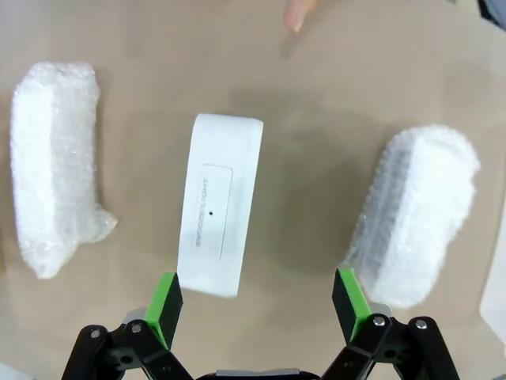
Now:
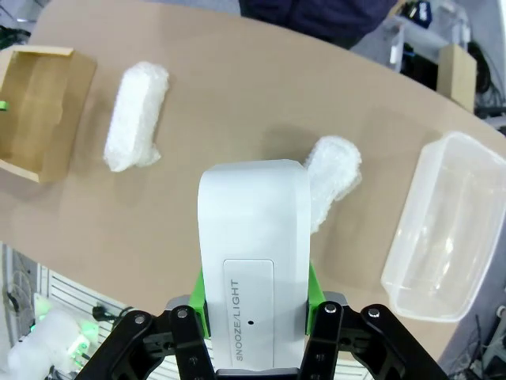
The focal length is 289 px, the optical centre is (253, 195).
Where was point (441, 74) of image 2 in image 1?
hidden
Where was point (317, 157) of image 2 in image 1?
[414, 174]
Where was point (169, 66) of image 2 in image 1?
[93, 59]
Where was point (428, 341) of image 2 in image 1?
out of view
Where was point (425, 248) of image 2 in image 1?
out of view
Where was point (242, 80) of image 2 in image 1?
[229, 48]
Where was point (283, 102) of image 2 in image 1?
[313, 74]
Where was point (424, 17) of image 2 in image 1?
out of view
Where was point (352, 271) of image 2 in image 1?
[445, 309]
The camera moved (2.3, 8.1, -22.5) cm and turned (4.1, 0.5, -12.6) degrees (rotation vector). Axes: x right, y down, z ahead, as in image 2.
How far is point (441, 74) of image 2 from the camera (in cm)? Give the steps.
Match in image 1: hidden, so can't triangulate
Depth by eye ≈ 119.7 cm
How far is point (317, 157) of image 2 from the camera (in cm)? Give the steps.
Match in image 1: (414, 174)
Lens distortion: too large to triangulate
Depth by eye ≈ 41.9 cm
